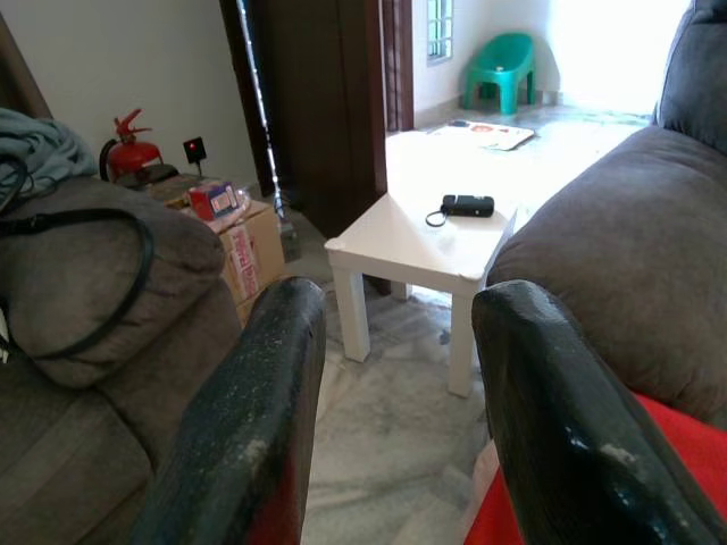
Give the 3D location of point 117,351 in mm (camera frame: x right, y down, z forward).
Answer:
(-317, 104, 585)

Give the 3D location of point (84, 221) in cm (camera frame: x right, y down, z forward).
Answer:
(-41.2, -7.1, 67.0)

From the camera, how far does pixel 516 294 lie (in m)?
0.090

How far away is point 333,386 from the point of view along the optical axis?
1.136m

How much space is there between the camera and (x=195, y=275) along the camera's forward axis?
0.644 m

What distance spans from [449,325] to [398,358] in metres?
0.193

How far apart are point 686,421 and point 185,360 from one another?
651 millimetres

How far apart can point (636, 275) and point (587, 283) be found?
5.5 centimetres

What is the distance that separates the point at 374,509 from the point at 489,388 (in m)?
0.898

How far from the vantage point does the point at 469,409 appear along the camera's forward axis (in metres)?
1.049

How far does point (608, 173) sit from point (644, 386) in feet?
1.218

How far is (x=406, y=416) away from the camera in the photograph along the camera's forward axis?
1047 mm

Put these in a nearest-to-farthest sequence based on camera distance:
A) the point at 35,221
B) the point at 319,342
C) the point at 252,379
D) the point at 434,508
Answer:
1. the point at 252,379
2. the point at 319,342
3. the point at 35,221
4. the point at 434,508

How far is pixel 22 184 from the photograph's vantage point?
2.345ft

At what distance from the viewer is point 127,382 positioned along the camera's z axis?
0.644 metres

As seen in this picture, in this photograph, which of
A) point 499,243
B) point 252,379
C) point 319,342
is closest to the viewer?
point 252,379

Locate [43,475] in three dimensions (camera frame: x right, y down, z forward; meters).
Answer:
(-0.398, 0.254, 0.566)

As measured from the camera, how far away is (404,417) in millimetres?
1044

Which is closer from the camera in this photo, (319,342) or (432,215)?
(319,342)

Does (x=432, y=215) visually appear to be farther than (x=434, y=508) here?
Yes

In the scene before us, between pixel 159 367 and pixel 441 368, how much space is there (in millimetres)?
697

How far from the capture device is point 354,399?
1098 mm

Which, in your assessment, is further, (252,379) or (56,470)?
(56,470)
